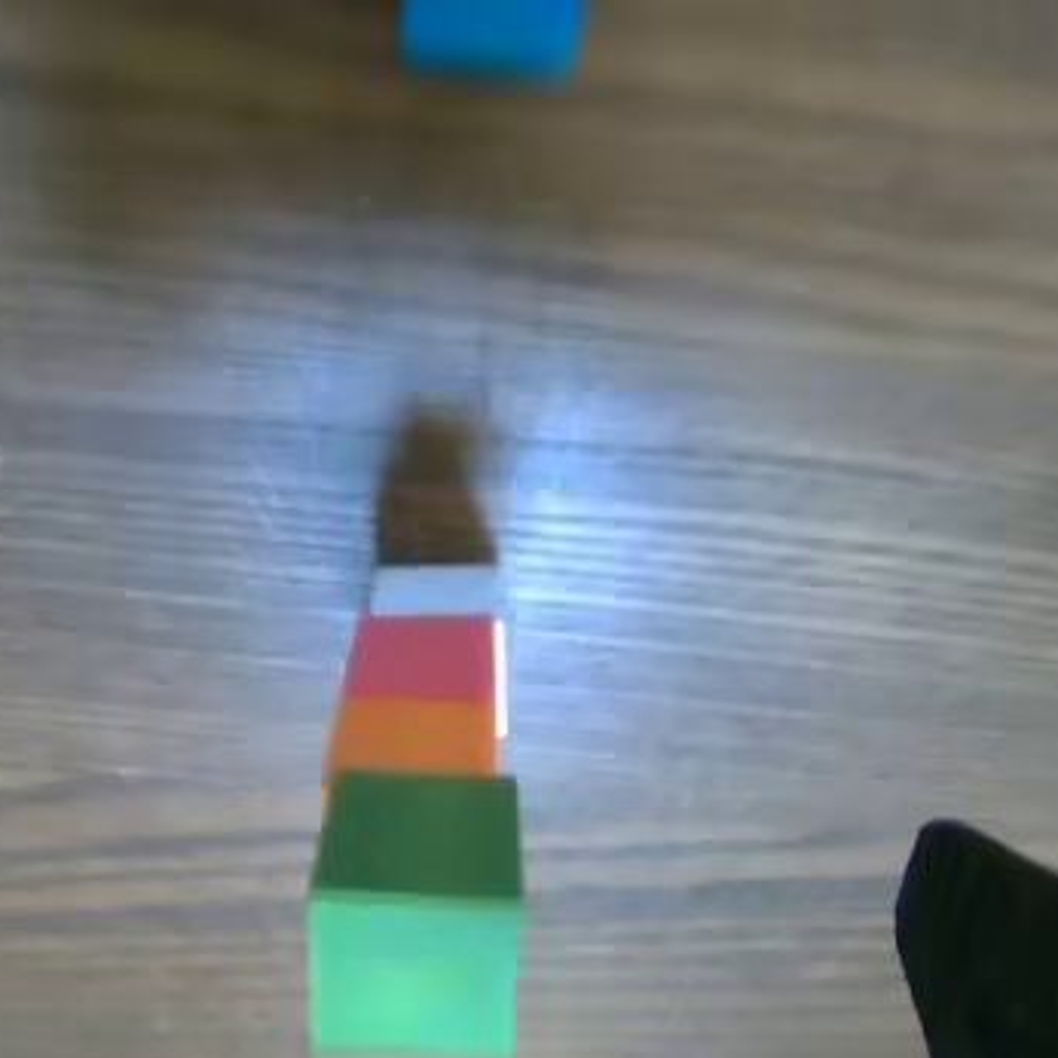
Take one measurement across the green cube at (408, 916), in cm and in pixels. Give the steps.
Real span ≈ 2.6 cm
Endpoints: (310, 913), (520, 921)
Apparent span = √((520 − 310)² + (921 − 913)²) = 210 px
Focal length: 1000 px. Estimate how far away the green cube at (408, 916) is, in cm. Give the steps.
Depth = focal length × real span ÷ apparent span = 1000 × 2.6 ÷ 210 = 12.4 cm
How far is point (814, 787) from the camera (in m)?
0.231
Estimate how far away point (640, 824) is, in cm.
23.7
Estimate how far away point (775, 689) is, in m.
0.221
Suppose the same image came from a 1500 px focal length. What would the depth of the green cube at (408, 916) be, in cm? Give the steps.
Depth = focal length × real span ÷ apparent span = 1500 × 2.6 ÷ 210 = 18.6 cm
